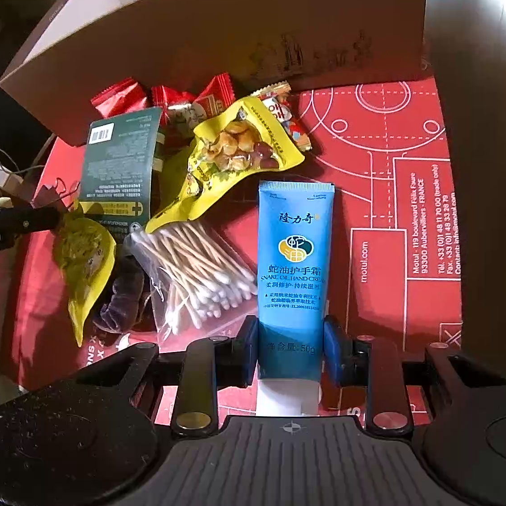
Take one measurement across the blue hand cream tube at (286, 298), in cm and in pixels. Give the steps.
Actual size ≈ 2.9 cm
Edge pixels: (257, 297), (325, 300)
Size in pixels = √((325 − 257)² + (300 − 297)²) = 68 px
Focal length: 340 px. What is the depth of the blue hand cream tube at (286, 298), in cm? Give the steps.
Distance = focal length × actual size / size in pixels = 340 × 2.9 / 68 = 14.5 cm
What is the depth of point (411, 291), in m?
0.18
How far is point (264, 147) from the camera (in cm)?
20.9
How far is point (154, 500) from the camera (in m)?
0.04
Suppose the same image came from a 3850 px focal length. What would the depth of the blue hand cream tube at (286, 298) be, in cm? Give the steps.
Distance = focal length × actual size / size in pixels = 3850 × 2.9 / 68 = 164.2 cm
